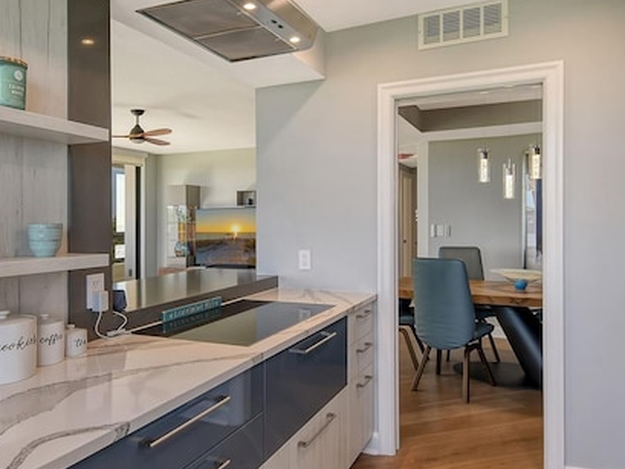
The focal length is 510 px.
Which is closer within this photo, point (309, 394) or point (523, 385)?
point (309, 394)

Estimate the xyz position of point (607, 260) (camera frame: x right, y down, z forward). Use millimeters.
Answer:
(1290, 115, 2365)

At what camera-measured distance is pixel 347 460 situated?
2.39 m

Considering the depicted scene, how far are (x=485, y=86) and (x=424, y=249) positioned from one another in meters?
3.54

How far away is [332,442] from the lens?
2176 millimetres

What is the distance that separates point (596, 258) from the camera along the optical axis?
2.38 metres

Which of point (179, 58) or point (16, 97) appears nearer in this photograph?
point (16, 97)

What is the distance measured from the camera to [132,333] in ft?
5.85

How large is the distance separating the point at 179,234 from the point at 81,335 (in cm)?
660

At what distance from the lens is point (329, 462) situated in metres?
2.15

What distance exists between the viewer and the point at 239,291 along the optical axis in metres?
2.54

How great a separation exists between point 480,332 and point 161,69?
2981mm

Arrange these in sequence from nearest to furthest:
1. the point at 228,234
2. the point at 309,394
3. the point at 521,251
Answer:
the point at 309,394 < the point at 521,251 < the point at 228,234

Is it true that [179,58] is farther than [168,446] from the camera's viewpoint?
Yes

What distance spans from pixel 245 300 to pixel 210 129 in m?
4.09

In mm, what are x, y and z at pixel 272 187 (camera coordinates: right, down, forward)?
(-236, -272, 2930)

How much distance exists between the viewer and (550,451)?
2461 mm

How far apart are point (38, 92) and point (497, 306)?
3.40 metres

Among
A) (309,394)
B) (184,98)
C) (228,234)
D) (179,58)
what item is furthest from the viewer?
(228,234)

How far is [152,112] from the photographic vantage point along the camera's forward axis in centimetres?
521

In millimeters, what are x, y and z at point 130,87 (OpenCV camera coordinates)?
(-1545, -1241, 4214)

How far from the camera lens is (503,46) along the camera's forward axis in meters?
2.50

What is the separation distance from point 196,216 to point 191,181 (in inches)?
24.4
